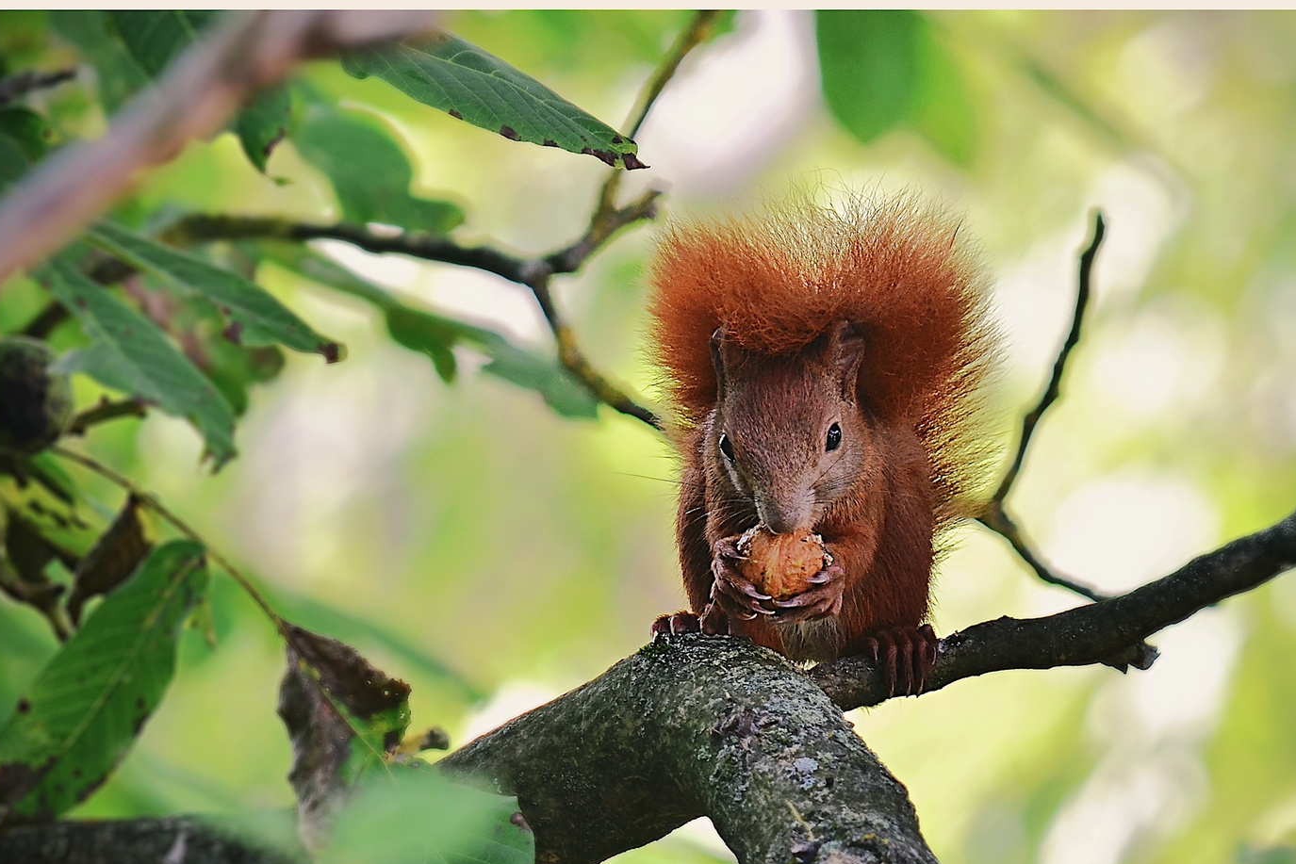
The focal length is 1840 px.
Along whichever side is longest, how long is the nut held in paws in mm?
37
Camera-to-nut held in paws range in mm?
751
